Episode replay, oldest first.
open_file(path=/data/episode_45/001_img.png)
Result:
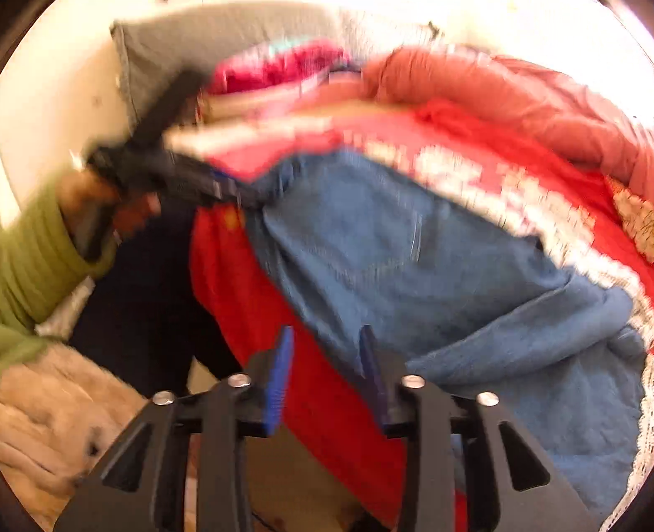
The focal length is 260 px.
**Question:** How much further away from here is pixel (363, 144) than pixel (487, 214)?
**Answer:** 5.8 inches

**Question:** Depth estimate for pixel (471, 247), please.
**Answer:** 6.6 inches

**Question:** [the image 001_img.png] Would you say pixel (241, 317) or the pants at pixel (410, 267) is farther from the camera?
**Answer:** Pixel (241, 317)

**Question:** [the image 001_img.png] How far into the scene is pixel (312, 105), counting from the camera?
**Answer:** 28.7 inches

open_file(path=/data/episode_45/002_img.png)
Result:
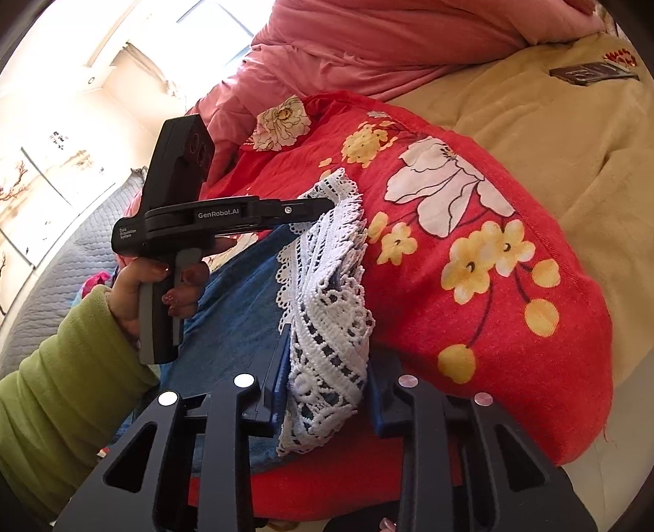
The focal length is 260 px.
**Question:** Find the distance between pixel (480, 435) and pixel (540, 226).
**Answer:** 3.5 inches

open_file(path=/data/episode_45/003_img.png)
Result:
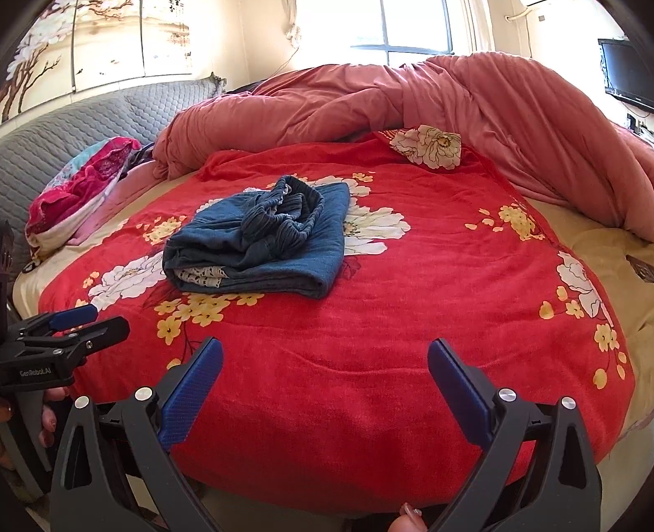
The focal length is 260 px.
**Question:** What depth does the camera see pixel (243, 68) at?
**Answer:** 81.3 inches

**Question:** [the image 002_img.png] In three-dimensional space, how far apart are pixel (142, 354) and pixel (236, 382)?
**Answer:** 6.4 inches

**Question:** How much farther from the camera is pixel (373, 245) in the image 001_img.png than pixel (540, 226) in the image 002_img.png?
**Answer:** 4.0 inches

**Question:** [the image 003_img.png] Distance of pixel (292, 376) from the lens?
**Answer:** 5.7 inches

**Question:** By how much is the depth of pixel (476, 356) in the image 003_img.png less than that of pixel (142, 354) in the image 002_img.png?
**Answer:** 1.2 inches

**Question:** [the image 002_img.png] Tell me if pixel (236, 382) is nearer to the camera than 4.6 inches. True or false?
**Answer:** True

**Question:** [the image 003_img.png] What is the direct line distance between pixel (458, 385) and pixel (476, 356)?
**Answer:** 3.0 inches

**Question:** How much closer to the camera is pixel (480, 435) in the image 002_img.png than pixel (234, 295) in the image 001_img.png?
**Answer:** 6.3 inches

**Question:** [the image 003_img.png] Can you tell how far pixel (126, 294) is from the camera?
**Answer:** 9.1 inches

